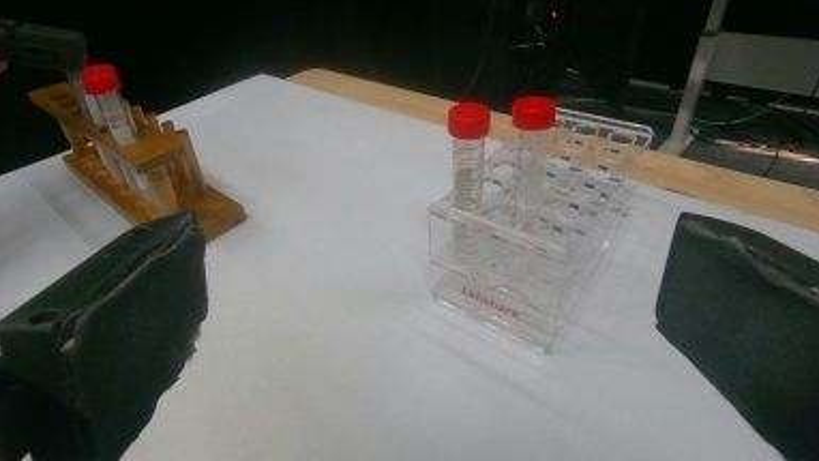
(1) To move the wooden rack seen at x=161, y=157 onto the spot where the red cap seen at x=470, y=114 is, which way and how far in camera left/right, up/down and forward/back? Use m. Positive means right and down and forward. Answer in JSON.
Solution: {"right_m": 0.193, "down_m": -0.013, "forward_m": -0.087}
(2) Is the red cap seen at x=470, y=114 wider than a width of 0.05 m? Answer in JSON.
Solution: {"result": false}
